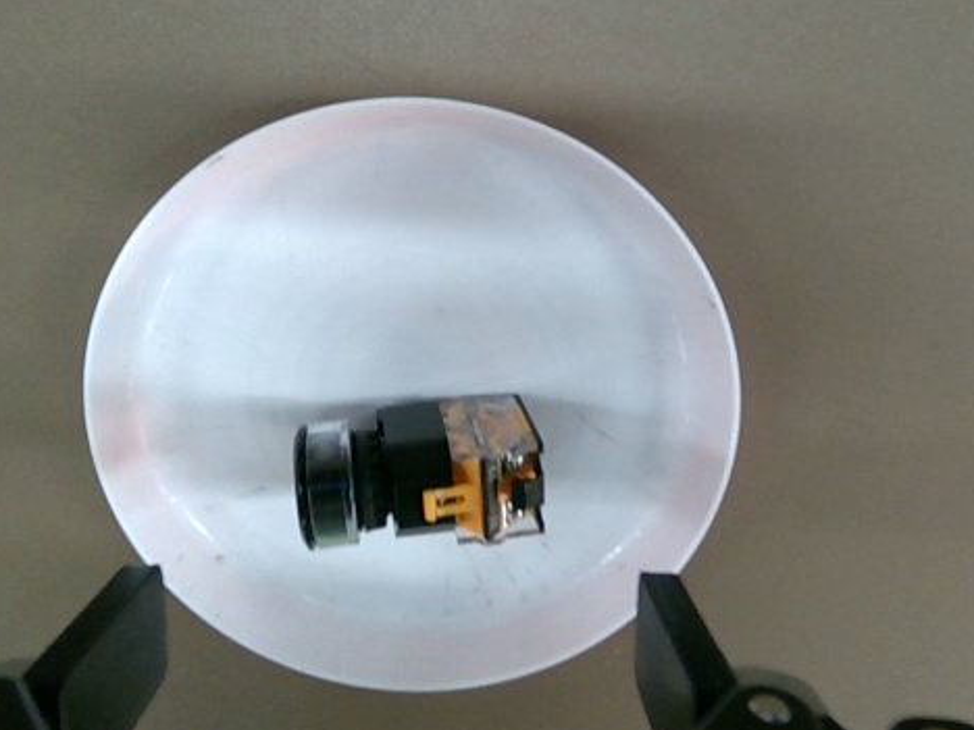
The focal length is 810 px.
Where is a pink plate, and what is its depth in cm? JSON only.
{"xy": [415, 213], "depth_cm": 22.7}
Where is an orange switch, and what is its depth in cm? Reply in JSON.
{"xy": [415, 479], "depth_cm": 21.3}
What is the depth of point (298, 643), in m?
0.259
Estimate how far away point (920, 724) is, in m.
0.101
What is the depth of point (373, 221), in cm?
22.8
